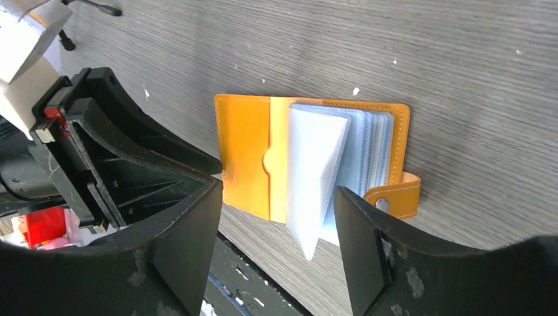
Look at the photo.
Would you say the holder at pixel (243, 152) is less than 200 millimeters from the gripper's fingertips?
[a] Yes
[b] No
[a]
